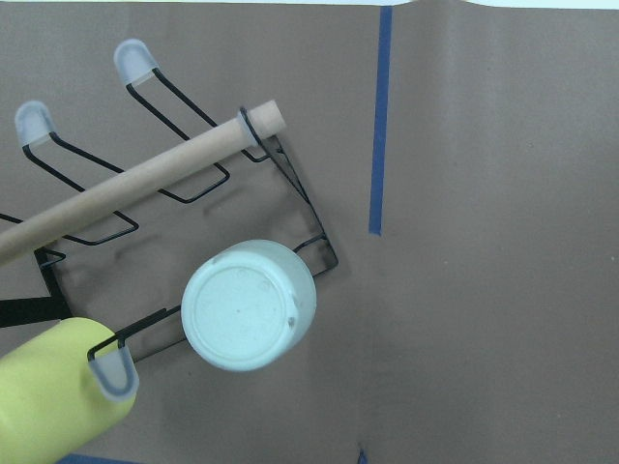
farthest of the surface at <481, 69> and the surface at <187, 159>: surface at <481, 69>
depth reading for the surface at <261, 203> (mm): 379
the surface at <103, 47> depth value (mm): 407
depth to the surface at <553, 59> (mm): 366
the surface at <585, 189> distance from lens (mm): 355
